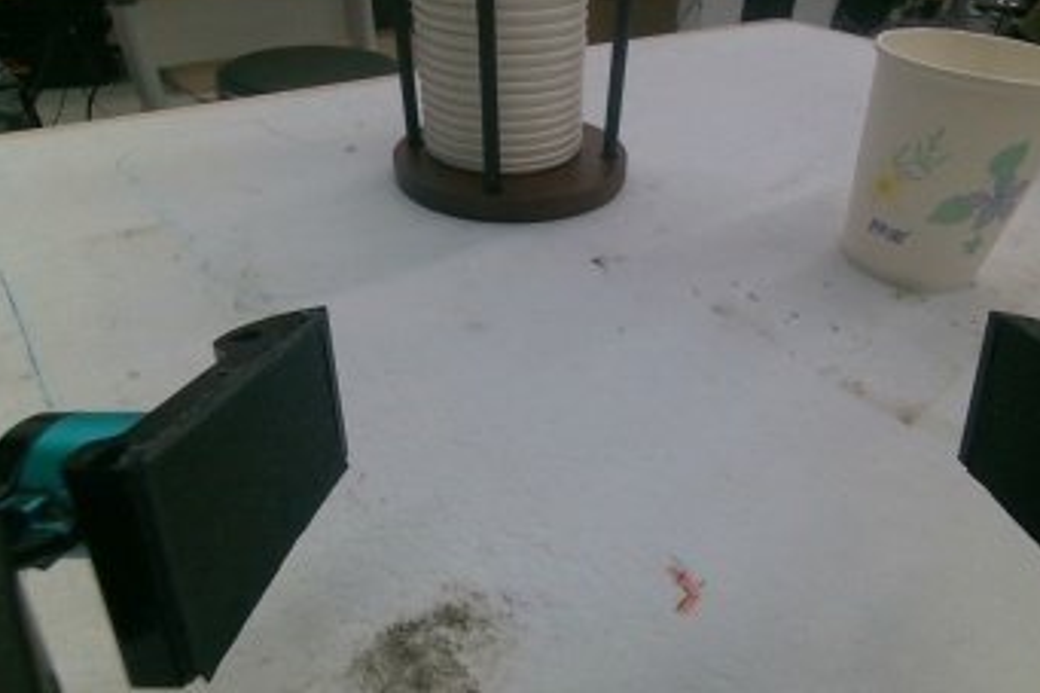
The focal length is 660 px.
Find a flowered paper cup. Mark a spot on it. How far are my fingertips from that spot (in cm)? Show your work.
Where the fingertips would meet: at (648, 369), depth ≈ 11.4 cm
Flowered paper cup: at (980, 96), depth ≈ 20.8 cm
Ahead = object depth − fingertip depth = 20.8 − 11.4 = 9.4 cm
Right of the fingertips ≈ 11.3 cm
Down from the fingertips ≈ -8.0 cm
Distance = √(ahead² + right² + down²) = √(9.4² + 11.3² + (-8.0)²) = 16.7 cm
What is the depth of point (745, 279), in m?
0.252
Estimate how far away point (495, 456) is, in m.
0.170
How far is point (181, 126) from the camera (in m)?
0.335
